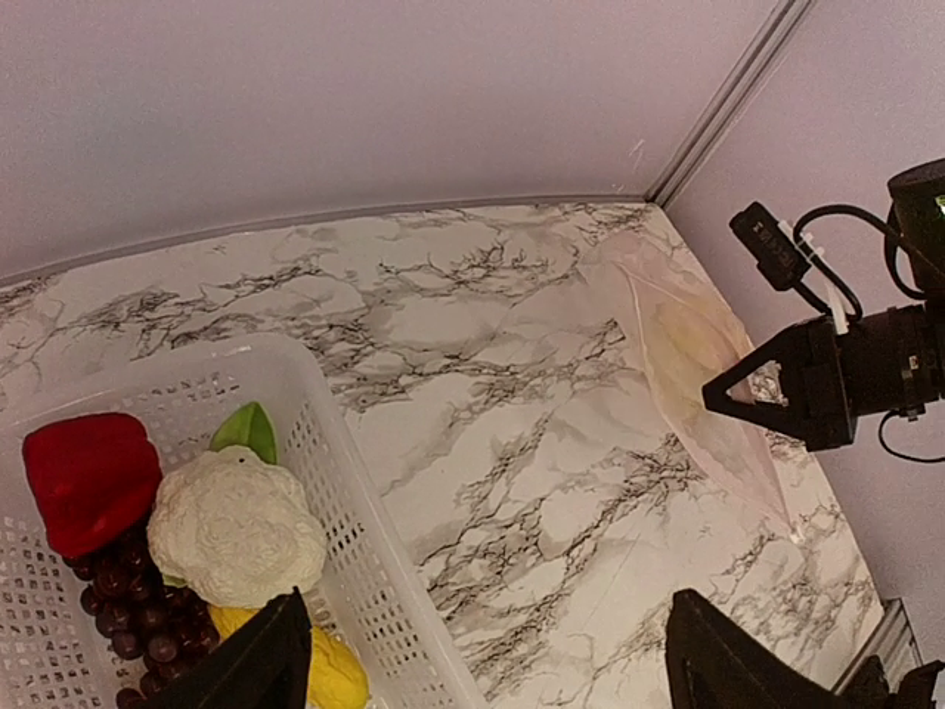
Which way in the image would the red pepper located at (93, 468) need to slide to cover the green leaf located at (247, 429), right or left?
right
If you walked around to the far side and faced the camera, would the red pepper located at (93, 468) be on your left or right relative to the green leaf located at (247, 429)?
right
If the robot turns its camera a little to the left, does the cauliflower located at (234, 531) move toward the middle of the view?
yes
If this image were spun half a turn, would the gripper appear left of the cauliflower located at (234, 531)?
yes
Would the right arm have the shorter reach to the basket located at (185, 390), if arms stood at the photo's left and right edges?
no
